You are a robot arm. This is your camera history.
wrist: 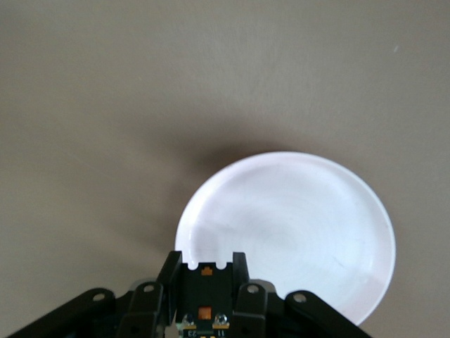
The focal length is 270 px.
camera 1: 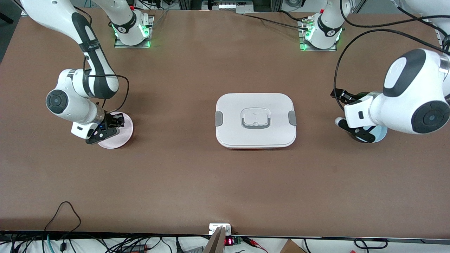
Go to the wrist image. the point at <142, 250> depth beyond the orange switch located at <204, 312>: 13.2 cm.
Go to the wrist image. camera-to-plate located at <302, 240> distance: 24.2 cm.
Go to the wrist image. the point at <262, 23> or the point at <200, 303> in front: The point at <200, 303>.
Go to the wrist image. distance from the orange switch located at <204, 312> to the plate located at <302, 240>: 13.4 cm.
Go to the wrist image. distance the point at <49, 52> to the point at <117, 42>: 6.1 cm.
